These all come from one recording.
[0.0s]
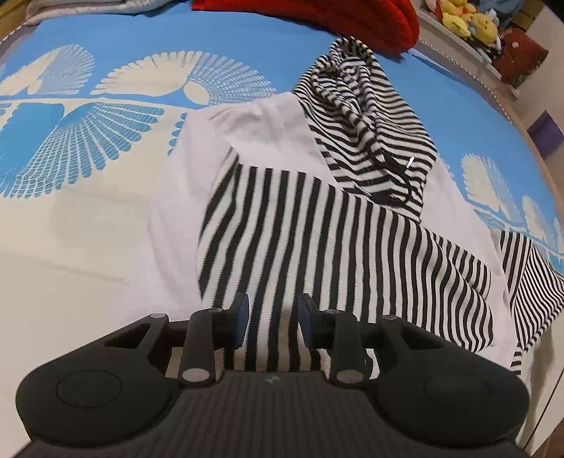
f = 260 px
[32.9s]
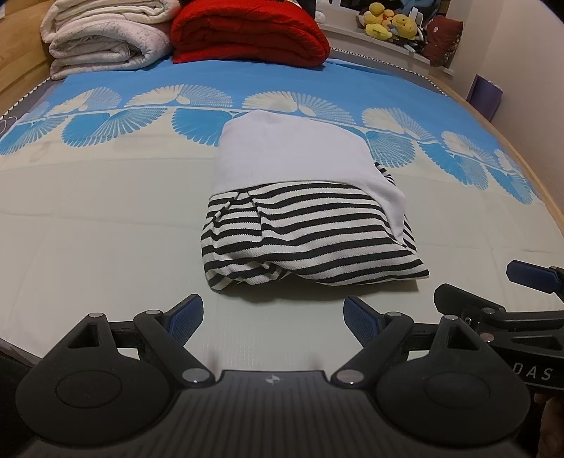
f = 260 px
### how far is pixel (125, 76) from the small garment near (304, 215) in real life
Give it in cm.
I'd say 85.8 centimetres.

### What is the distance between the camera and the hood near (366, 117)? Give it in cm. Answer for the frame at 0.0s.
Estimated at 31.5 centimetres.

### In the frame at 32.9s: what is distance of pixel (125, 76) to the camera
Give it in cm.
67.6 centimetres, roughly.

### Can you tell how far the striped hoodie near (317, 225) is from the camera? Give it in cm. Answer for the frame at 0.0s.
That's 24.4 centimetres.

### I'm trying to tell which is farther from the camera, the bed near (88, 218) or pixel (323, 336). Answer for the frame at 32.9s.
I'd go with the bed near (88, 218).

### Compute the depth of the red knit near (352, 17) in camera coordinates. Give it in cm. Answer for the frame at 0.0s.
Estimated at 45.1 centimetres.

